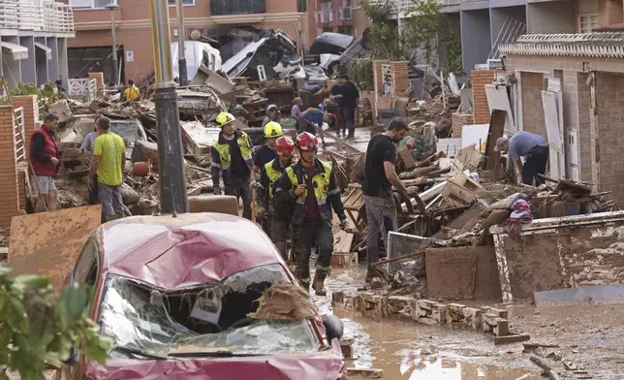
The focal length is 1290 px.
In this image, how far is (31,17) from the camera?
1747 inches

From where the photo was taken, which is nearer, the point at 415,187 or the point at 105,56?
the point at 415,187

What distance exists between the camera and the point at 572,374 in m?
9.27

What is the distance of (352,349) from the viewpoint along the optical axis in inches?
423

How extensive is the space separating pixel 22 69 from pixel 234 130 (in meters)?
28.2

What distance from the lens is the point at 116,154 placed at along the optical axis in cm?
1689

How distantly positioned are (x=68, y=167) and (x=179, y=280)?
1248 centimetres

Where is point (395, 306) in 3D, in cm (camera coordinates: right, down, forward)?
(80, 111, 1224)

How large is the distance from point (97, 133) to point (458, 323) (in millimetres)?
7936

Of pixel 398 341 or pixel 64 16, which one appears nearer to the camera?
pixel 398 341

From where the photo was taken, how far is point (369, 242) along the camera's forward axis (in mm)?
14422

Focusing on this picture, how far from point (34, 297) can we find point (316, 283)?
10.0m

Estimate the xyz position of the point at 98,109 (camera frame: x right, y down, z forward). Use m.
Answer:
(-4.47, -1.69, 26.92)

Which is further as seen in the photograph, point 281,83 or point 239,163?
point 281,83

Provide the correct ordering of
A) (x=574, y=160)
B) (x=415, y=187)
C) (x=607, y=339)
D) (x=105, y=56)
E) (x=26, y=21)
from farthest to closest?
(x=105, y=56)
(x=26, y=21)
(x=574, y=160)
(x=415, y=187)
(x=607, y=339)

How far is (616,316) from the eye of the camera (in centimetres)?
1143

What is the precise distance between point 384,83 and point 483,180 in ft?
72.8

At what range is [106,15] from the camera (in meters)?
61.9

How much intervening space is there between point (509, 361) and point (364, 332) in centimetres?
206

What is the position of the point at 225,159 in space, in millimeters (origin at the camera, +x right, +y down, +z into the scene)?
(-1133, -399, 16828)

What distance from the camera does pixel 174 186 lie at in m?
13.8

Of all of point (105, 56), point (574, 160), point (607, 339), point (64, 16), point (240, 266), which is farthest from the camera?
point (105, 56)

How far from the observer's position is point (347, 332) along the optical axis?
11.7 metres
